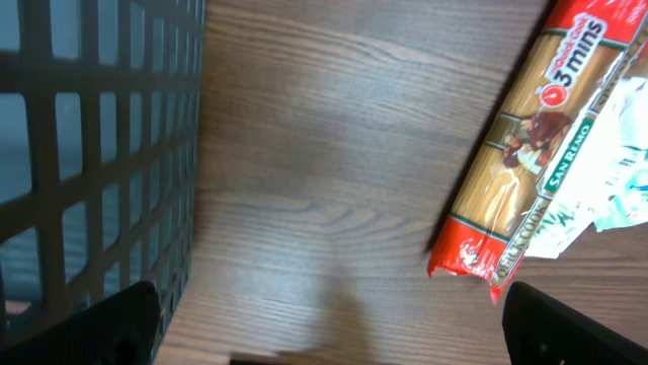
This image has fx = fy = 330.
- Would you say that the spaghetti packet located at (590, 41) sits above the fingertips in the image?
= yes
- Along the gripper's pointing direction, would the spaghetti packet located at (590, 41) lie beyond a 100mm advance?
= yes
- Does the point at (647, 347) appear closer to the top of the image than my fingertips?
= no
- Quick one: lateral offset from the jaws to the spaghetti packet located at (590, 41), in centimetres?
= 21.6 right
